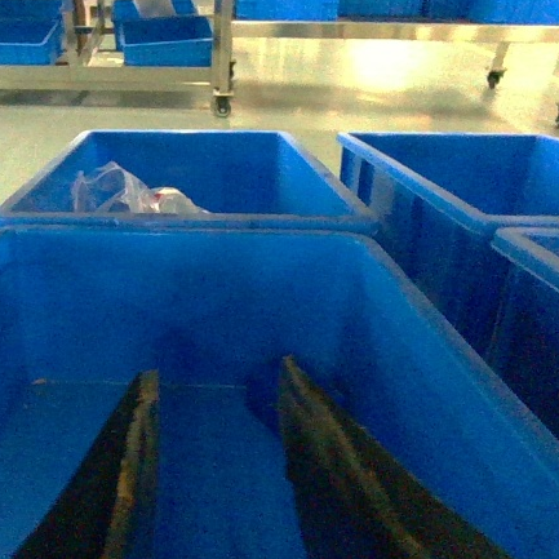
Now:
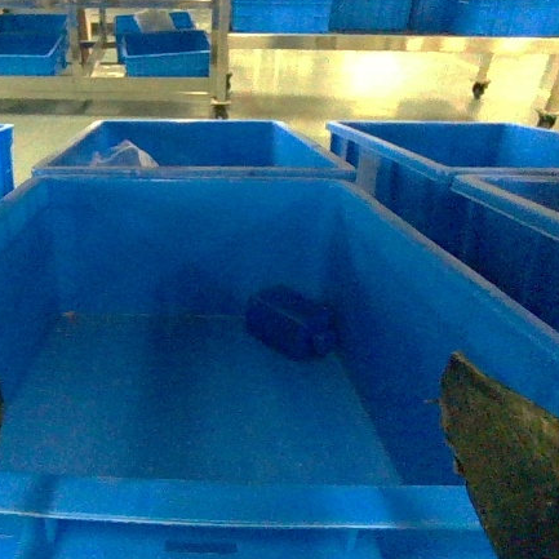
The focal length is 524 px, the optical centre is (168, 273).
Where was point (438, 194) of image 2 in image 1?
[472, 245]
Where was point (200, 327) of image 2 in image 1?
[192, 402]
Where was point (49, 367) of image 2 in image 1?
[11, 461]
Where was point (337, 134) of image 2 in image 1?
[349, 150]
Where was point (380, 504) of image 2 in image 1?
out of view
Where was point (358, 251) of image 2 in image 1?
[382, 335]
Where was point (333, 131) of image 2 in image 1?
[345, 145]
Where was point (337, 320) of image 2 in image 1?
[354, 408]
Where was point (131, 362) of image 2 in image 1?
hidden
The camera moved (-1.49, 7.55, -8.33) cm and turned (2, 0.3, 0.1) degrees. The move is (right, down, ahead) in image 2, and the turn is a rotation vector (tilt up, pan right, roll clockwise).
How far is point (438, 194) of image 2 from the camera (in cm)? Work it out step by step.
Match in image 1: (472, 245)
Lens distortion: small
Without the rotation = (472, 245) rotated by (-2, -0.3, -0.1) degrees = (468, 263)
Disparity in y = 263 - 194 = 69 px
Pixels from centre = 263 - 273 = -10 px
Depth = (focal length · move down - pixels from centre · move ahead) / disparity = (524 · 7.55 - (-10) · (-8.33)) / 69 = (3956.2 - 83.3) / 69 = 3872.9 / 69 = 56.1 cm
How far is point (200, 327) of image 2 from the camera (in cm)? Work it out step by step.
Match in image 1: (192, 402)
Lens distortion: small
Without the rotation = (192, 402) rotated by (-2, -0.3, -0.1) degrees = (190, 422)
Disparity in y = 422 - 327 = 95 px
Pixels from centre = 422 - 273 = 149 px
Depth = (focal length · move down - pixels from centre · move ahead) / disparity = (524 · 7.55 - 149 · (-8.33)) / 95 = (3956.2 - (-1241.17)) / 95 = 5197.37 / 95 = 54.7 cm
